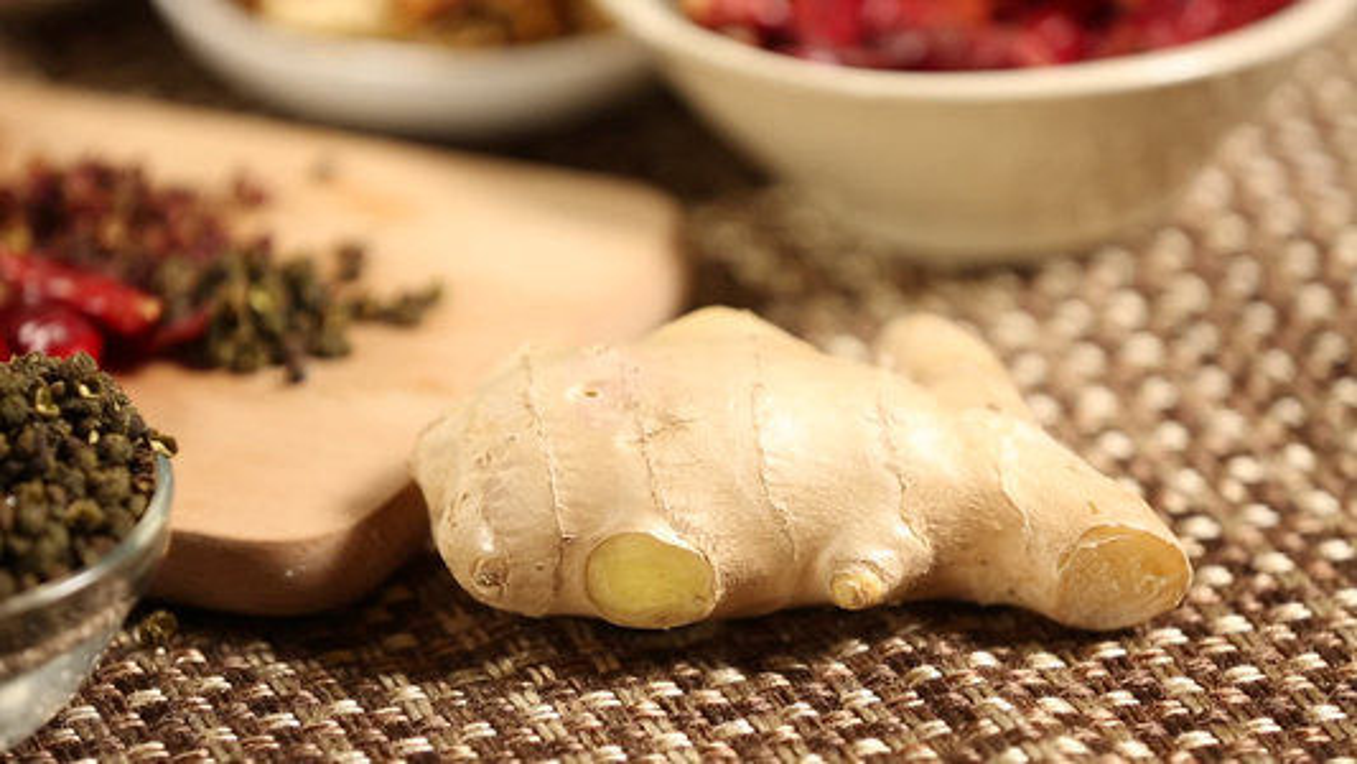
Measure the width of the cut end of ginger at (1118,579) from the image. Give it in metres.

0.019 m

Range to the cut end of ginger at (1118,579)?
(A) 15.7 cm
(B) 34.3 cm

(B)

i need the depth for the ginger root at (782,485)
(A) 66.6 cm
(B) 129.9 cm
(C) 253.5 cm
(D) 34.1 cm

(D)

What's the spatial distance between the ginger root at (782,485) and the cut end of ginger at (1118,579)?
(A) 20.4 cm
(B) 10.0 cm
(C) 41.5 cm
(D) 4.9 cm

(D)

